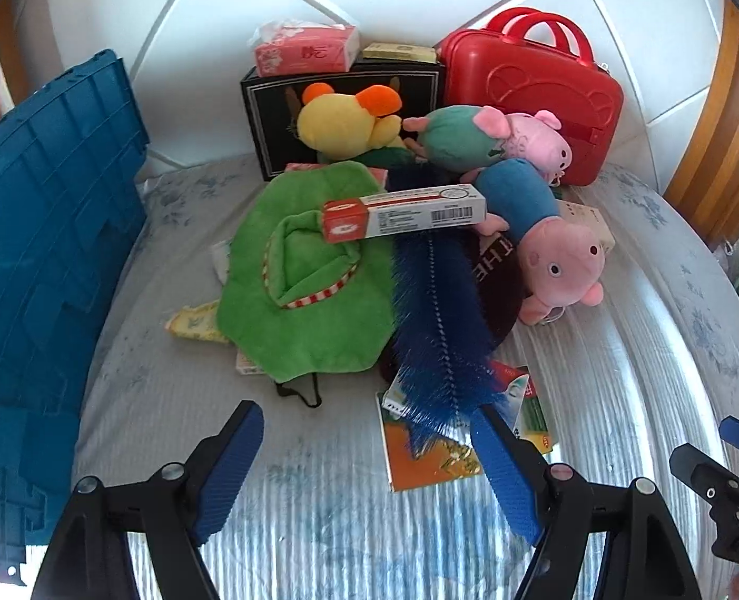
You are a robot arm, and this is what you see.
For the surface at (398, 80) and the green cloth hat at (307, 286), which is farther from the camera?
The surface at (398, 80)
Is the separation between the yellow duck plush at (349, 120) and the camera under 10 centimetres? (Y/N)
N
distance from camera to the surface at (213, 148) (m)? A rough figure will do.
0.56 metres
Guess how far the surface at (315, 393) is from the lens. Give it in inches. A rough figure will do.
12 inches
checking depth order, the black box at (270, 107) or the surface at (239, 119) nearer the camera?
The black box at (270, 107)
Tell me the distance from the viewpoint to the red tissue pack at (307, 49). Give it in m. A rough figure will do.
0.28 metres
